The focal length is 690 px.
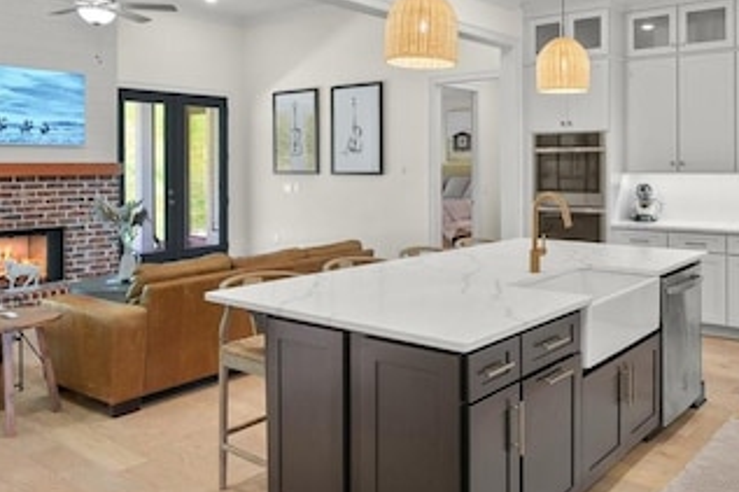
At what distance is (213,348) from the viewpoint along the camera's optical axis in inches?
179

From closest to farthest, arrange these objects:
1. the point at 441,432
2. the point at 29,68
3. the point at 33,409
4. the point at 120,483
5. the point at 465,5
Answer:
the point at 441,432
the point at 120,483
the point at 33,409
the point at 465,5
the point at 29,68

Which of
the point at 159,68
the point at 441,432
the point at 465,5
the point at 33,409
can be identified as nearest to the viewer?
the point at 441,432

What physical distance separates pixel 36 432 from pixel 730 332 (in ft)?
15.5

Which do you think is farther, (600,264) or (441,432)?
(600,264)

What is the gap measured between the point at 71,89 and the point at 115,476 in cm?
470

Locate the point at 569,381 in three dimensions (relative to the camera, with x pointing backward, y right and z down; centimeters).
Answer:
(-261, 77, 51)

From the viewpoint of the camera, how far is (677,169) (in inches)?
212

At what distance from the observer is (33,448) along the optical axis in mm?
3841

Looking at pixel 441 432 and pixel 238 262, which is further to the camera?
pixel 238 262

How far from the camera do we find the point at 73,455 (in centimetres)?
373

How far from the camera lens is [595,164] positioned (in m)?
5.72

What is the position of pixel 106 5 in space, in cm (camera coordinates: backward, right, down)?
(-541, -193, -182)

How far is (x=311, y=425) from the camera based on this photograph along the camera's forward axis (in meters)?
2.56

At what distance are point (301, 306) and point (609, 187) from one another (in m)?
3.92

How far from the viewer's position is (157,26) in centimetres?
800

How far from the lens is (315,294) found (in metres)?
2.75

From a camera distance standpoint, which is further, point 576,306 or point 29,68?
point 29,68

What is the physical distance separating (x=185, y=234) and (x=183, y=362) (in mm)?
4559

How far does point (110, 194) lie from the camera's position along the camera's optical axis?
743 cm

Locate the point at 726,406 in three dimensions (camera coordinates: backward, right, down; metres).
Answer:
(-3.84, 2.07, 0.93)

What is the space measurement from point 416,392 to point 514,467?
46 cm

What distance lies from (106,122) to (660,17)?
17.8 ft
